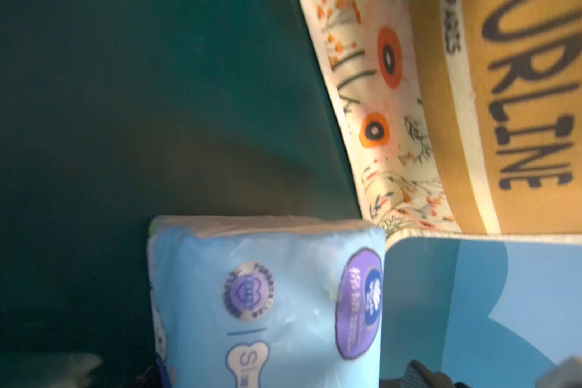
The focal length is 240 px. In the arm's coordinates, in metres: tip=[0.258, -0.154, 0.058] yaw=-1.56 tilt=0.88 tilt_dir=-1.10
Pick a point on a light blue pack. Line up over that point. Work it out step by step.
Light blue pack: pixel (271, 339)
Where the gripper would land: (222, 315)
Offset right in the picture ≈ -0.017 m, ignoring height (the point only appears right of the landing spot because of the viewpoint)
Offset up in the picture ≈ 0.019 m, ignoring height (the point only appears below the landing spot because of the viewpoint)
Picture right, in the arm's axes = (cos(yaw), sin(yaw)) = (cos(-1.56), sin(-1.56)) = (0.011, -1.000)
Picture up, in the arm's axes = (-sin(yaw), cos(yaw)) = (1.000, 0.011)
Move = offset right × picture right + offset up × picture up = -0.017 × (0.011, -1.000) + 0.019 × (1.000, 0.011) = (0.019, 0.017) m
New position = tip + move = (0.258, -0.154) + (0.019, 0.017) = (0.277, -0.137) m
Length of the move = √(0.019² + 0.017²) = 0.025 m
Lined up already (within 0.02 m)? 0.025 ≥ 0.02, so no
